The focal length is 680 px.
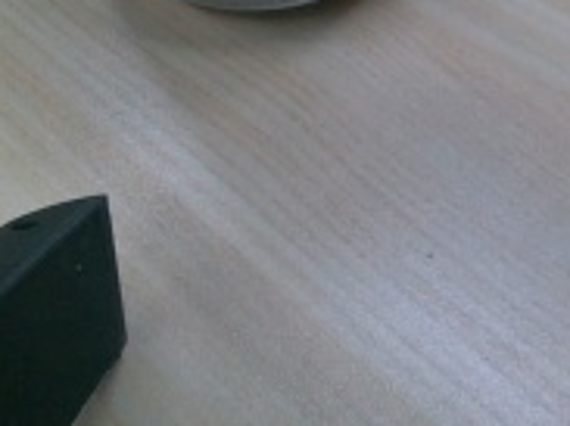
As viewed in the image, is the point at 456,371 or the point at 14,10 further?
the point at 14,10

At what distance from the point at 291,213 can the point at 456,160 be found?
0.125 ft

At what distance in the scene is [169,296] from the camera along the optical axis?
0.463ft

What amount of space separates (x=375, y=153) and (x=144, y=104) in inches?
2.16

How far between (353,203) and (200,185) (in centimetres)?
3.3

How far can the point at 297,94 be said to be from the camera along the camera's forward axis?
15.8cm

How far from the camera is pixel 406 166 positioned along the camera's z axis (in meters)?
0.147

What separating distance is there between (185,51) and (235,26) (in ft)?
0.045

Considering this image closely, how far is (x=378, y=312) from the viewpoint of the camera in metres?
0.134

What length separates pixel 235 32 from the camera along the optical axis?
0.168 meters

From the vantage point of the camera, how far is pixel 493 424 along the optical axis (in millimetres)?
123

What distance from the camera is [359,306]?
13.5 cm

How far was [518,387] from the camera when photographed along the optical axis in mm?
125

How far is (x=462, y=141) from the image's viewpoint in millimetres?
148

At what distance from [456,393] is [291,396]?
31 millimetres

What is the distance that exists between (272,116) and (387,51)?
0.032 meters

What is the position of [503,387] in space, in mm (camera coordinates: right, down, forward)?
(41, 33, 125)

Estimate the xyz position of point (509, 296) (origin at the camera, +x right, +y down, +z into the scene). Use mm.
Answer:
(45, 17, 132)

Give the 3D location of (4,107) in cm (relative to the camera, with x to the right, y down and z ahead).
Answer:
(-6.4, -2.5, 16.6)
